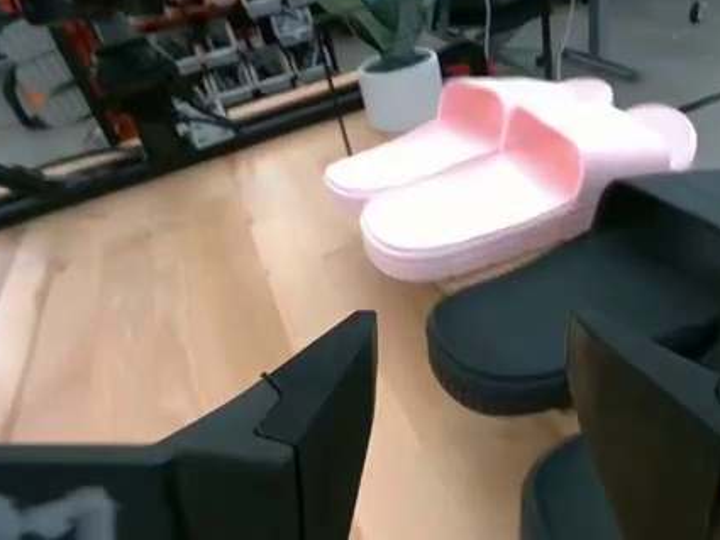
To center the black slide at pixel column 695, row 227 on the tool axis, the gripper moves 4 inches right and 1 inch down.
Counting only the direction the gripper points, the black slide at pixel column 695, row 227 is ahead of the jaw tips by 5 inches.
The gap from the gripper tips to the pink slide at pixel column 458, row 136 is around 14 inches.
